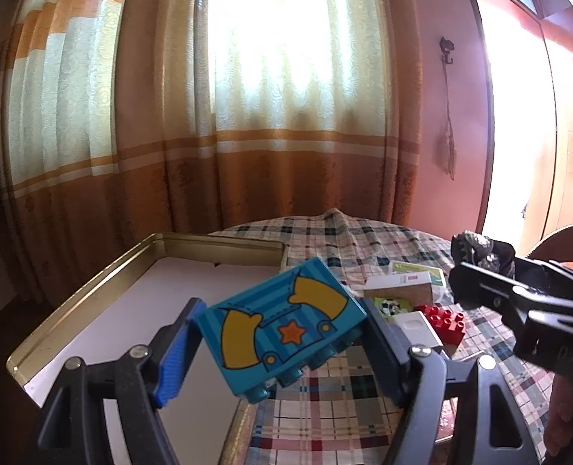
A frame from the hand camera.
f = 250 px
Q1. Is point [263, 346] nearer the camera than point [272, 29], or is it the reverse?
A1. Point [263, 346]

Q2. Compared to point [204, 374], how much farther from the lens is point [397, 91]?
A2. 418 millimetres

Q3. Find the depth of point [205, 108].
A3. 633 millimetres

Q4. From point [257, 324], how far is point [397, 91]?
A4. 749 millimetres

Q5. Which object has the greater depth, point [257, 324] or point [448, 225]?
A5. Point [448, 225]

